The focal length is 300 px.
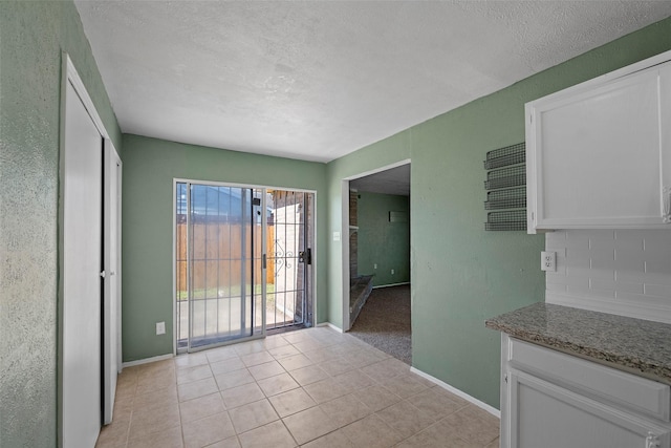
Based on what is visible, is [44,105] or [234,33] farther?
[234,33]

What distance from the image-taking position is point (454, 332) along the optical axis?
2557mm

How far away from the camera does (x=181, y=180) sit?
342 centimetres

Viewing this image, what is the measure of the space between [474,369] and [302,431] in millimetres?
1403

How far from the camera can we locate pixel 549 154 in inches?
66.5

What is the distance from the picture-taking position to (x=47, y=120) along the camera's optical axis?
1.06 meters

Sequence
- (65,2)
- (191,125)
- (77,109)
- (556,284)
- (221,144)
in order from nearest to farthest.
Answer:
(65,2) → (77,109) → (556,284) → (191,125) → (221,144)

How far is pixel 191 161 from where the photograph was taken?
3494mm

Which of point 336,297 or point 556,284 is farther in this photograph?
point 336,297

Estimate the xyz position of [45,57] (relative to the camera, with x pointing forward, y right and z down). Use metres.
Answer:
(1.04, -1.01, -0.58)

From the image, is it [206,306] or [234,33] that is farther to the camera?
[206,306]

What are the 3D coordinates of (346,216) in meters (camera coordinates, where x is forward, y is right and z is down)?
(4.17, 0.15, -0.10)

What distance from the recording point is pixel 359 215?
7270 mm

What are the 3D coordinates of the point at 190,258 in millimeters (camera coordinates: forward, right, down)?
(3477, -1691, 403)

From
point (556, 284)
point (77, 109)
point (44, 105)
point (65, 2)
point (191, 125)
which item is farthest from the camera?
point (191, 125)

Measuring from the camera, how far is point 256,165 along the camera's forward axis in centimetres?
392

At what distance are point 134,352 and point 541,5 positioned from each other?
4258 millimetres

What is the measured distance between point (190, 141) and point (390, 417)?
11.0 ft

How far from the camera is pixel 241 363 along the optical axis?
10.2ft

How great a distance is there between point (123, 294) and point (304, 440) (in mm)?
2378

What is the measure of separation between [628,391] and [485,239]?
1278 millimetres

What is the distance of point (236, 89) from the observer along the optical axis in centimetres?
220

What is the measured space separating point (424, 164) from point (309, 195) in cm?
200
